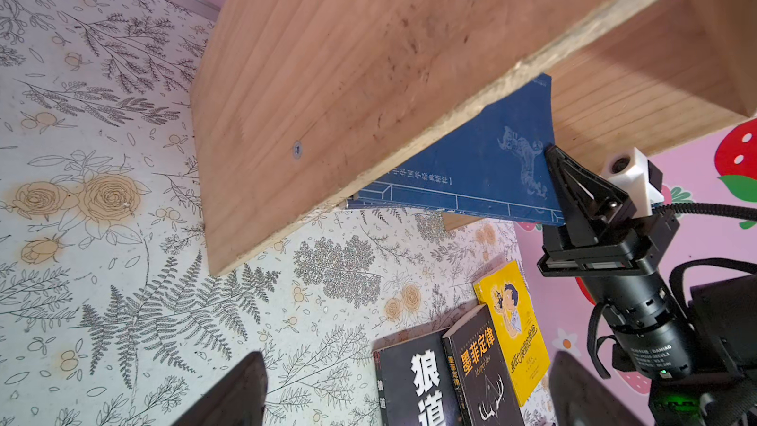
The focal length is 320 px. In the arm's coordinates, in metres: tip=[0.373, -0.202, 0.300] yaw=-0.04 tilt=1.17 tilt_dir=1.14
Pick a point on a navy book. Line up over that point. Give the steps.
Navy book: at (482, 173)
Spot straight below the gripper: (192, 382)
Gap right in the image: about 0.083 m
Gap up in the image: about 0.110 m
Image right, in the arm's axes = (cos(yaw), sin(yaw)) = (cos(-0.04), sin(-0.04)) = (0.999, -0.040)
Image up, in the arm's axes = (-sin(yaw), cos(yaw)) = (0.040, 0.999)
Move = gap right * image right + gap up * image up = 0.083 * (0.999, -0.040) + 0.110 * (0.040, 0.999) = (0.087, 0.107) m
New position = tip + move = (0.373, -0.202) + (0.087, 0.107) = (0.460, -0.095) m
Distance to move = sqrt(0.087^2 + 0.107^2) = 0.138 m
Lined up to begin with (within 0.02 m)? 0.138 >= 0.02, so no
